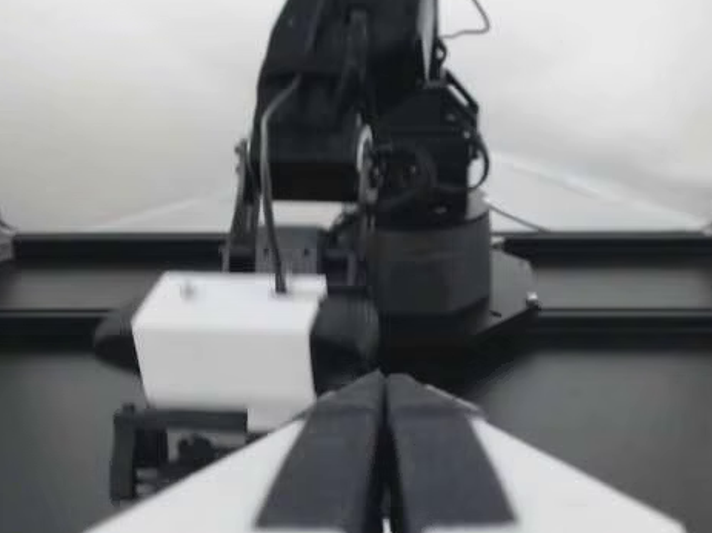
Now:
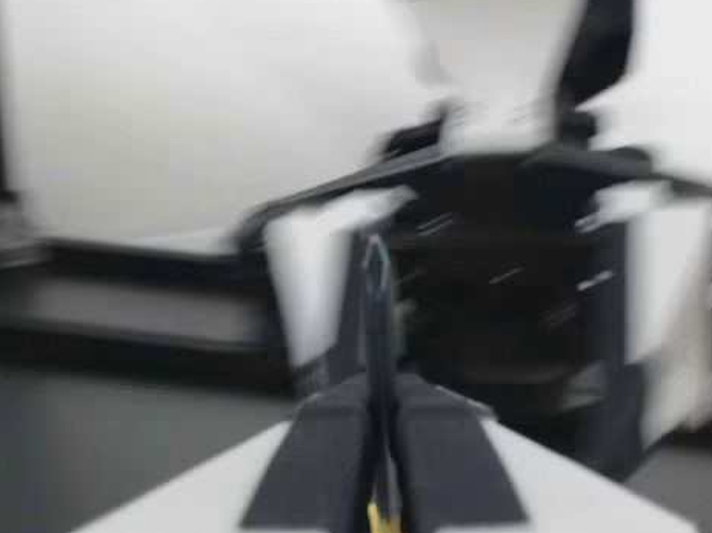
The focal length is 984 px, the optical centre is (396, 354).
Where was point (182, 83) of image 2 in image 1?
[118, 80]
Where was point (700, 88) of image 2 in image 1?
[581, 33]
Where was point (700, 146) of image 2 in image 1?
[588, 85]
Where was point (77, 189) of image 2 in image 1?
[36, 187]
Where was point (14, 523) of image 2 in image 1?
[31, 477]
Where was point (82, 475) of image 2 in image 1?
[80, 433]
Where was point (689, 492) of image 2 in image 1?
[591, 387]
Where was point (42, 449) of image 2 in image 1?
[43, 416]
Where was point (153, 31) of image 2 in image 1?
[85, 36]
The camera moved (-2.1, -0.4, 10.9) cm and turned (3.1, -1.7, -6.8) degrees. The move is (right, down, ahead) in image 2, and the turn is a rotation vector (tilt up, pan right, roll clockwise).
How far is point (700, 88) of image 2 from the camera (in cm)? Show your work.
Same point in image 1: (581, 33)
Lens distortion: small
With the camera's turn undone = (581, 33) rotated by (-3.1, 1.7, 6.8) degrees = (642, 114)
Parallax in x = 642 − 700 = -58 px
Pixels from centre = 642 − 396 = 246 px
Depth = (focal length × move right − pixels from centre × move ahead) / parallax = (984 × (-2.1) − 246 × 10.9) / (-58) = (-2066.4 − 2681.4) / (-58) = -4747.8 / (-58) = 81.9 cm
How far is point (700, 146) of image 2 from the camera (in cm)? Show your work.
Same point in image 1: (588, 85)
Lens distortion: small
With the camera's turn undone = (588, 85) rotated by (-3.1, 1.7, 6.8) degrees = (643, 166)
Parallax in x = 643 − 700 = -57 px
Pixels from centre = 643 − 396 = 247 px
Depth = (focal length × move right − pixels from centre × move ahead) / parallax = (984 × (-2.1) − 247 × 10.9) / (-57) = (-2066.4 − 2692.3) / (-57) = -4758.7 / (-57) = 83.5 cm
